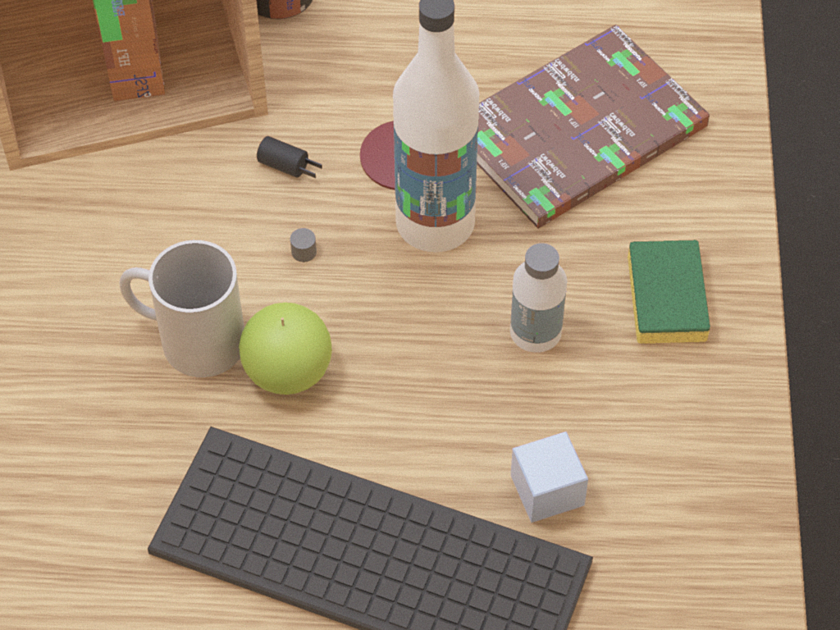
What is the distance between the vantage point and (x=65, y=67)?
1.96 metres

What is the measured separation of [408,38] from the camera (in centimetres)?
199.3

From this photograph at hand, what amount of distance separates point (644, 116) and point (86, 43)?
0.57m

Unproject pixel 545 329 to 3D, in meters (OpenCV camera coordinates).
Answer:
(0.113, 0.013, 1.751)

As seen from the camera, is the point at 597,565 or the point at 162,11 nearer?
the point at 597,565

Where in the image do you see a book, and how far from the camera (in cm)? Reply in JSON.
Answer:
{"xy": [582, 125], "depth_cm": 190.5}

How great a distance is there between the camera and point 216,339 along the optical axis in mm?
1723

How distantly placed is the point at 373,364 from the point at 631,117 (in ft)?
1.22

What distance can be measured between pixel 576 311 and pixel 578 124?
0.21 m

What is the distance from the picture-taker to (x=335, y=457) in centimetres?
172.1

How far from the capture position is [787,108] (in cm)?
310.2

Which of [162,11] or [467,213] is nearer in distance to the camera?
[467,213]

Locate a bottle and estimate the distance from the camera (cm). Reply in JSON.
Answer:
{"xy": [538, 299], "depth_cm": 171.2}

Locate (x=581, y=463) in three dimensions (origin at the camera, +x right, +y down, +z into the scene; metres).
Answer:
(0.138, 0.127, 1.661)

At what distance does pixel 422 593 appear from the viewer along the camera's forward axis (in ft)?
5.36

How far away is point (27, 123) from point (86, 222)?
0.13 m

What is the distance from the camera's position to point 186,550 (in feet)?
5.43

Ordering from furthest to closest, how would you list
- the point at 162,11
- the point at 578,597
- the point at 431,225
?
the point at 162,11 > the point at 431,225 > the point at 578,597

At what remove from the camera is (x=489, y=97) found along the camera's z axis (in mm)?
1925
